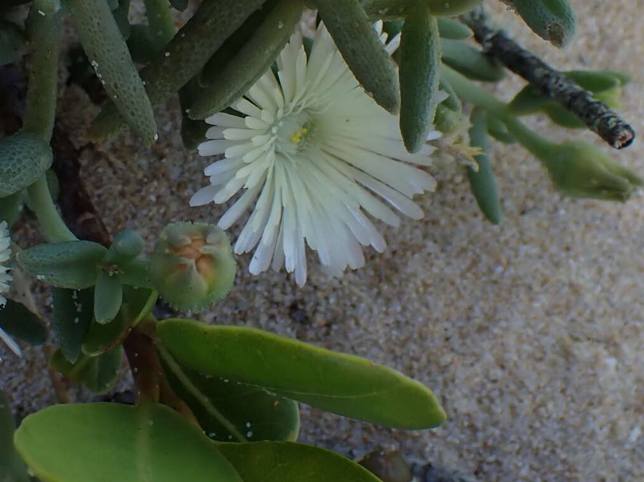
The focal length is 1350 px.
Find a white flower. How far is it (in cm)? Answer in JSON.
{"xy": [310, 164], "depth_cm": 13.3}
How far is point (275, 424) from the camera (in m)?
0.13
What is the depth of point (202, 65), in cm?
12.3
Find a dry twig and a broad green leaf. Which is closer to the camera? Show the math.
Dry twig: pixel (550, 82), depth ≈ 14.7 cm
Broad green leaf: pixel (303, 372), depth ≈ 11.4 cm
Compare the depths: 11.4 < 14.7
Closer: broad green leaf
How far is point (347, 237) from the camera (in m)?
0.13
